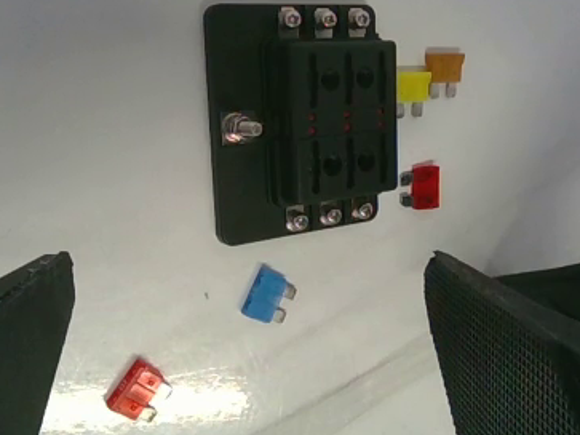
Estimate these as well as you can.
**Distance of the point at <489, 331> from the lens?
(1) 37 mm
(2) 202 mm
(3) 65 mm
(4) 114 mm**
4

**At what distance from the camera does the point at <318, 266> appear?
(1) 138 mm
(2) 255 mm**
2

**Is it the point at <8, 194> or the point at <173, 419> that's closer to the camera?
(1) the point at <8, 194>
(2) the point at <173, 419>**
1

**What is the depth value of the point at <27, 120>?
(1) 188 mm
(2) 355 mm**
1

**From the camera, how far is the point at <377, 189>?
(1) 238 mm
(2) 104 mm
(3) 361 mm
(4) 157 mm**
1

**In this picture, how far from the camera is the point at <122, 367>?
(1) 426 mm
(2) 219 mm**
2

